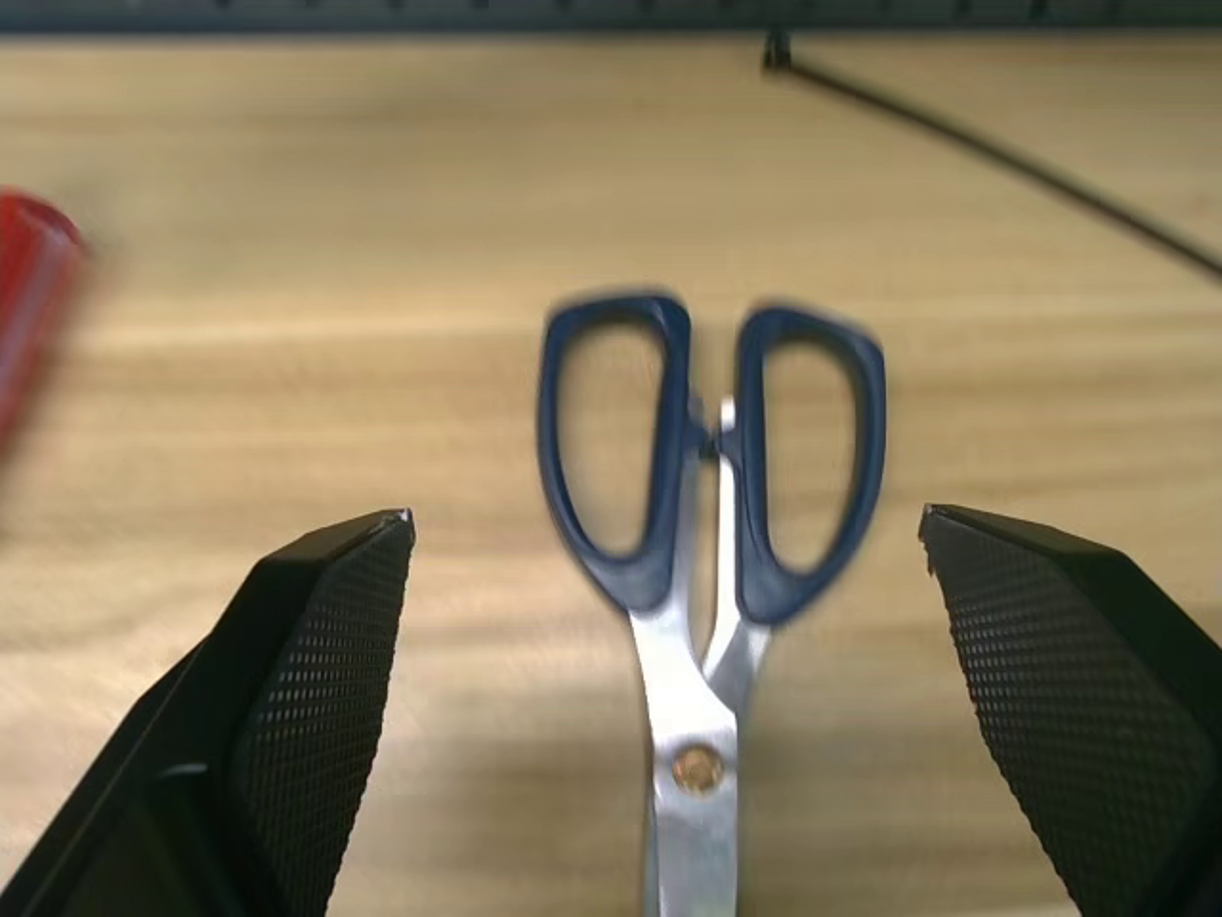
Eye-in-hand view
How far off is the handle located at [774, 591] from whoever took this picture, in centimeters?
16.6
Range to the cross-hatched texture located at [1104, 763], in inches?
2.7
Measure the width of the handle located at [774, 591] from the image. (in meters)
0.036
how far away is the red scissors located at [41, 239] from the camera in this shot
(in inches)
7.2
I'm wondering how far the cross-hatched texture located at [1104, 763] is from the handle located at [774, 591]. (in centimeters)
9.9
